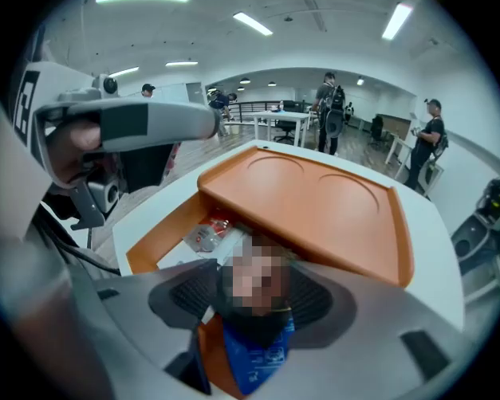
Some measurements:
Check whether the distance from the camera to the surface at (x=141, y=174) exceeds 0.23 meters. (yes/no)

No

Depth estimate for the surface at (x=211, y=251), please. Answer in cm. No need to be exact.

14 centimeters

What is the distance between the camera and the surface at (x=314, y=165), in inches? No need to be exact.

7 inches

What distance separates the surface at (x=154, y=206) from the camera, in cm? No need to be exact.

23 centimeters

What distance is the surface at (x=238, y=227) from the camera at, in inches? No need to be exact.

6 inches

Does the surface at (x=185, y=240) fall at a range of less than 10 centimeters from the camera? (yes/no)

No

